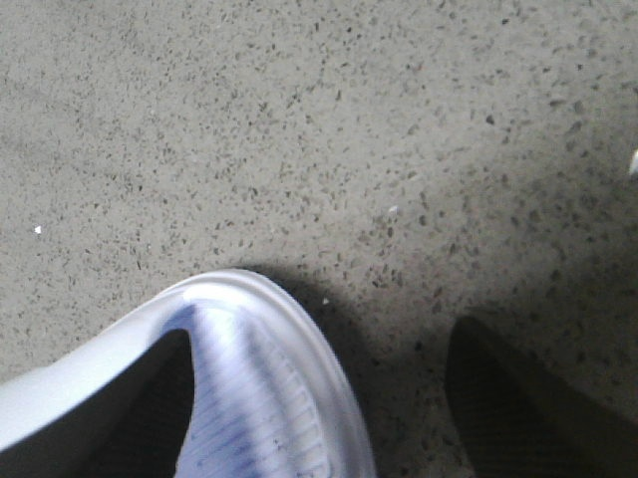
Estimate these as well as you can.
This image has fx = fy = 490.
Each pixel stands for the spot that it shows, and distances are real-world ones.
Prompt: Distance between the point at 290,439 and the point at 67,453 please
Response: 7.1 centimeters.

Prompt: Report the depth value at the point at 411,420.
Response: 13.1 centimeters.

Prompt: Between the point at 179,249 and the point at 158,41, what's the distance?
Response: 10.8 centimeters.

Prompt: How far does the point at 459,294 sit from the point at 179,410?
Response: 7.5 centimeters.

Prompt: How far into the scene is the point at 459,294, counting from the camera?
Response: 13.2 centimeters.

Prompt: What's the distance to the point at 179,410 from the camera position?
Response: 10.6 centimeters.

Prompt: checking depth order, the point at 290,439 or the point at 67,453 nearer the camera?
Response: The point at 67,453.

